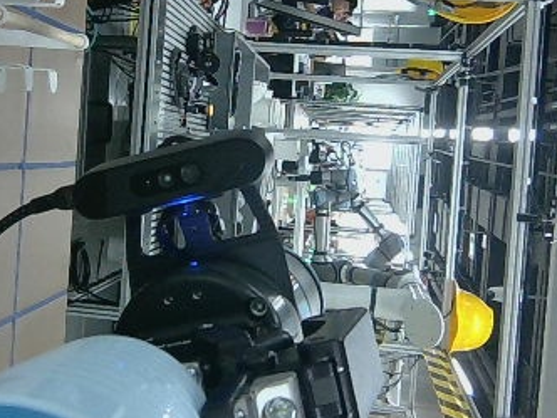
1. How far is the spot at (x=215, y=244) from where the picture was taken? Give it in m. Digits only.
0.339
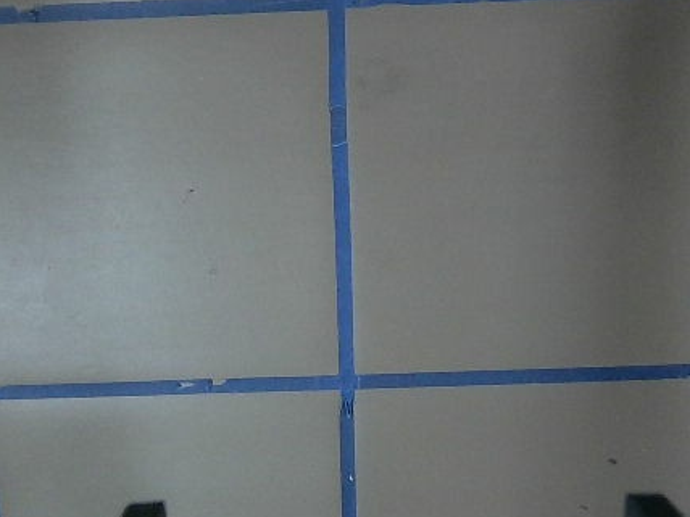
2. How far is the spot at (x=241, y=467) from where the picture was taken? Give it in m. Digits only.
0.508
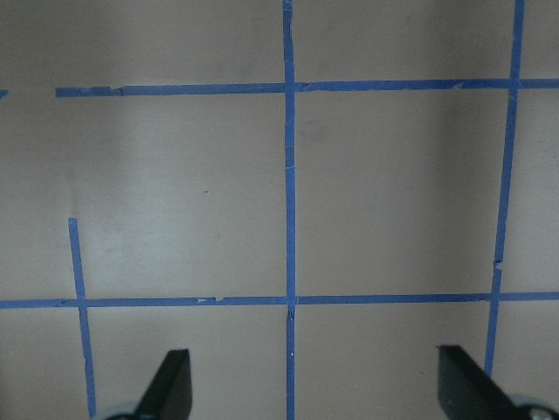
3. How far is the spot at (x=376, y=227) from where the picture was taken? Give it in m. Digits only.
0.460
